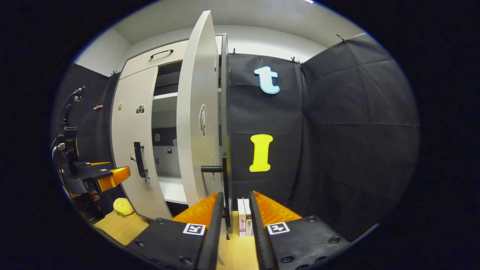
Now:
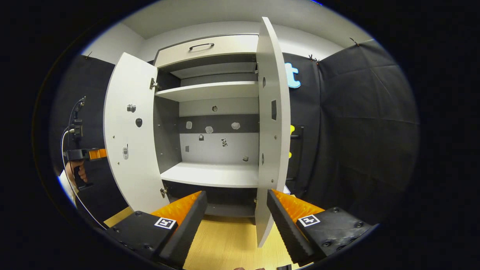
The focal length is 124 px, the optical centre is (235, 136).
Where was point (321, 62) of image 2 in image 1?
[304, 64]
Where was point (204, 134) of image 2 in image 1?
[172, 147]
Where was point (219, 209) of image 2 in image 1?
hidden
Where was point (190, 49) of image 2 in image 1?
[151, 58]
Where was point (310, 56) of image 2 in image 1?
[292, 59]
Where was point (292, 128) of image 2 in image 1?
[270, 138]
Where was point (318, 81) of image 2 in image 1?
[300, 85]
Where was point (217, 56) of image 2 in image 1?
[175, 64]
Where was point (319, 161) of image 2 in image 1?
[302, 172]
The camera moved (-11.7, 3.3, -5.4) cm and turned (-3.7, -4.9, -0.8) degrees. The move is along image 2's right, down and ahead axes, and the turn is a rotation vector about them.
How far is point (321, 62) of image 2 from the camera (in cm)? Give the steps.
In image 1: (304, 64)
Lens distortion: too large to triangulate
Estimated depth: about 68.9 cm
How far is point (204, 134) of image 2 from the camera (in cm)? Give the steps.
In image 1: (172, 147)
Lens distortion: too large to triangulate
Estimated depth: about 71.0 cm
